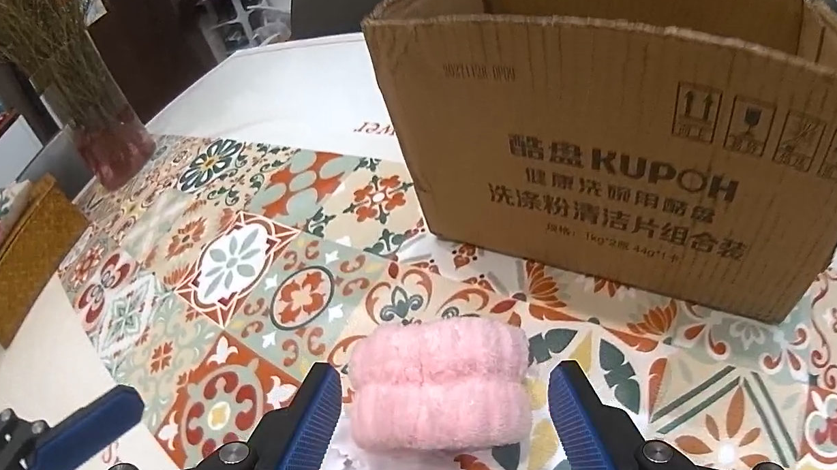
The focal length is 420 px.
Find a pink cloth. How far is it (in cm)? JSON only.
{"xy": [443, 384], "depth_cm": 15.1}
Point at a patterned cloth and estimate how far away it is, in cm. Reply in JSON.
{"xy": [234, 267], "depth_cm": 31.3}
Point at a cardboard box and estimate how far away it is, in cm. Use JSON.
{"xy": [677, 129], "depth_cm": 13.5}
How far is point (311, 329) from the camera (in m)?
0.255
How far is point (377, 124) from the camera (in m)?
0.397
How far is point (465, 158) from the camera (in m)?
0.204
